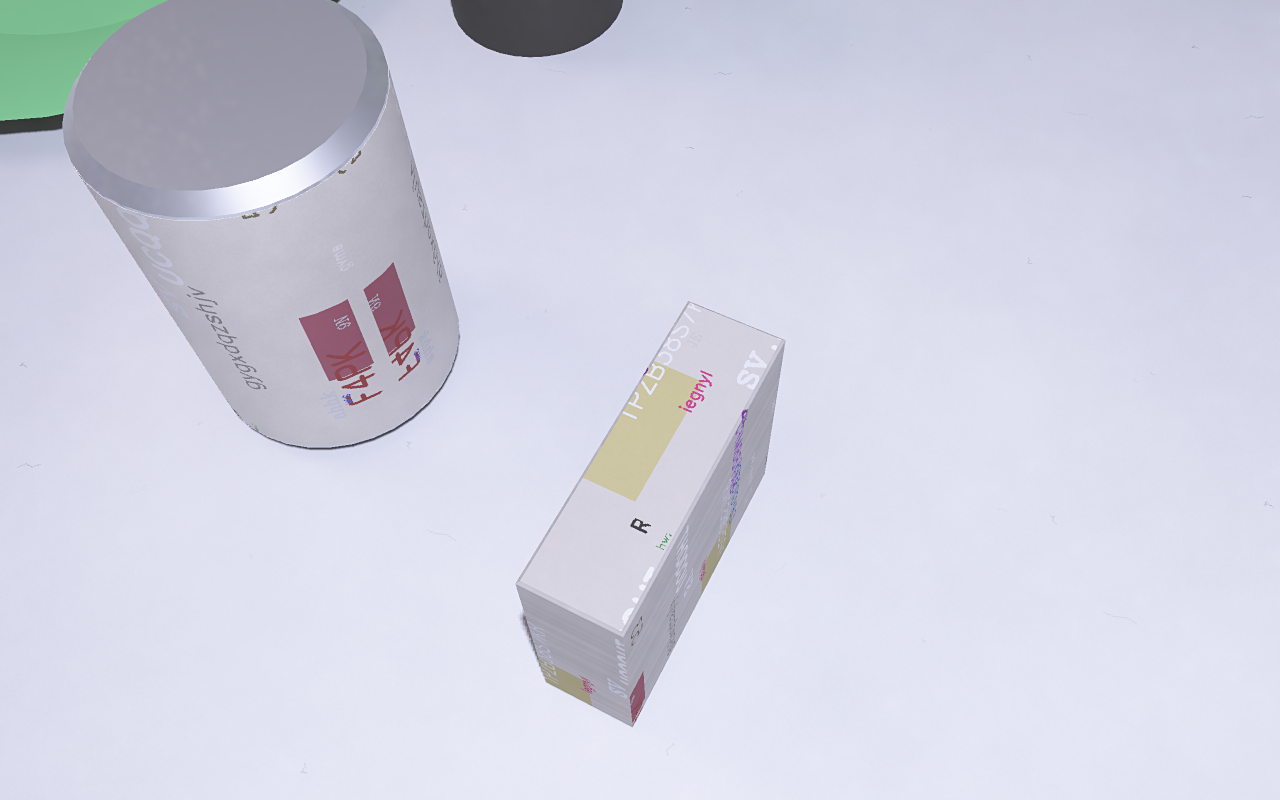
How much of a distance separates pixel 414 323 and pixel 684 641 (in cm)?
11.2

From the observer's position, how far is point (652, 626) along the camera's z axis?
255mm

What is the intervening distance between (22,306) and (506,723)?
212 millimetres

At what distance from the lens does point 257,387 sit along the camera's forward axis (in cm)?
30.1

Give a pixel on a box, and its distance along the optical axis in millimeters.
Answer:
(653, 513), 242 millimeters

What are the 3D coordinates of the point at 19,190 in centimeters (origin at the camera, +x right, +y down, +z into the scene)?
(-21.3, -7.2, 38.7)

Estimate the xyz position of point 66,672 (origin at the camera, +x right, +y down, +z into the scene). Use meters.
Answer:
(-0.152, 0.072, 0.299)

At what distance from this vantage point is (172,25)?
0.266 m

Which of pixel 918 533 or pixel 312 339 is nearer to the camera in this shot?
pixel 312 339

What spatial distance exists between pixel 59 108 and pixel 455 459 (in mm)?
195

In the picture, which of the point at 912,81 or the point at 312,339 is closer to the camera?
the point at 312,339

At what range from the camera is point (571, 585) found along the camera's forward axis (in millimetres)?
234

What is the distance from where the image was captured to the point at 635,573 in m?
0.235

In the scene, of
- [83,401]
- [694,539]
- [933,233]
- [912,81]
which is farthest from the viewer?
[912,81]

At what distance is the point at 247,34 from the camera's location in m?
0.264

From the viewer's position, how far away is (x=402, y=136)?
0.273 meters

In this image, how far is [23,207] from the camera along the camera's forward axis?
0.383 m

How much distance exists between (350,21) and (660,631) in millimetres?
161
